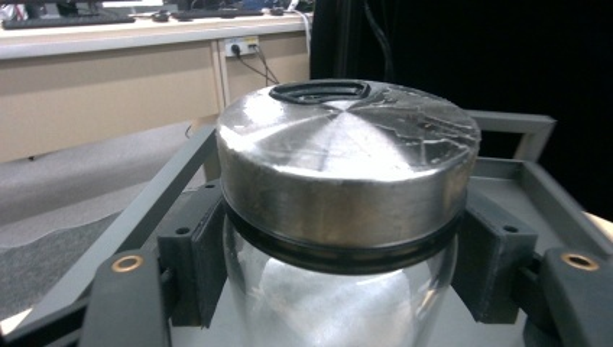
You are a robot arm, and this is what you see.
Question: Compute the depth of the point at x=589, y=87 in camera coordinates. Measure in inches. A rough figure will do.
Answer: 26

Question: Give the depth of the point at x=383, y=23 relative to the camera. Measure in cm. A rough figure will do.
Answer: 122

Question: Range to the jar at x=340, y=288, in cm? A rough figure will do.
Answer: 7

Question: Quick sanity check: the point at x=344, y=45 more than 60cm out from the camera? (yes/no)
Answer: yes

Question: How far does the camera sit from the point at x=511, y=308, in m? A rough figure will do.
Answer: 0.08

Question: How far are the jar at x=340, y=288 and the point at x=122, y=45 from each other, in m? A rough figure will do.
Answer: 1.51

